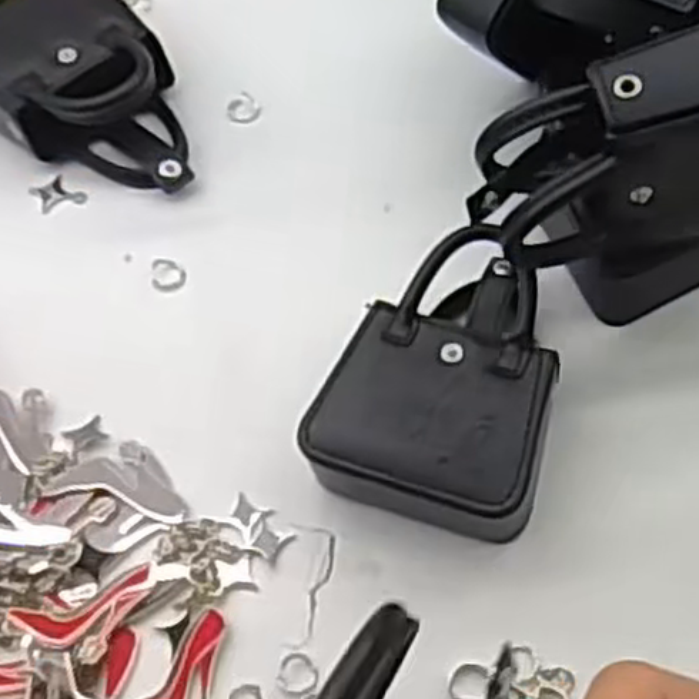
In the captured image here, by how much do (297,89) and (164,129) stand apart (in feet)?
0.20

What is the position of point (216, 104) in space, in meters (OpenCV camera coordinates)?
(-0.056, -0.105, 0.460)

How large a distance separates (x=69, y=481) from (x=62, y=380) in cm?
4.5

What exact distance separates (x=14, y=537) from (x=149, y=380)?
0.07 metres

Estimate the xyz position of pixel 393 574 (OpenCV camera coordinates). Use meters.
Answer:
(0.015, 0.076, 0.341)

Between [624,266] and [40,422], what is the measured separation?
0.22 meters

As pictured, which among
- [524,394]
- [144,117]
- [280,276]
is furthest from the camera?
[144,117]

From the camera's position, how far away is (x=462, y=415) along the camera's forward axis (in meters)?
0.33

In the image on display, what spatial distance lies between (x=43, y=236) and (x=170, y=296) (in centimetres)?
6.0

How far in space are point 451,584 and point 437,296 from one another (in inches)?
4.26

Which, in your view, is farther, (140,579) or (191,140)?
(191,140)

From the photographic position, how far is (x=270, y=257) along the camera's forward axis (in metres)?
0.42

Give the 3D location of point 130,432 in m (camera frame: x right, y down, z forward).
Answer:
(-0.077, 0.031, 0.379)

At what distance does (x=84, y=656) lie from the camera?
33.4cm

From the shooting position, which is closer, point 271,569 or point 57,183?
point 271,569

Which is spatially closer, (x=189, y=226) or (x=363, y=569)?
(x=363, y=569)

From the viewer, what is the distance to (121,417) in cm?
38.4

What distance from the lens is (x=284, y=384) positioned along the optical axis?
0.39 metres

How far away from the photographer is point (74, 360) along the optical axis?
40.0 centimetres

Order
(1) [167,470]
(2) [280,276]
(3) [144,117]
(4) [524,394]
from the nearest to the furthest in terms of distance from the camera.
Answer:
(4) [524,394], (1) [167,470], (2) [280,276], (3) [144,117]

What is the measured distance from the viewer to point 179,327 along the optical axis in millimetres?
405

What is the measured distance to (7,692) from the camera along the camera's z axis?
33.5 centimetres

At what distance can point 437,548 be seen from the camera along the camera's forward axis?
34.6cm
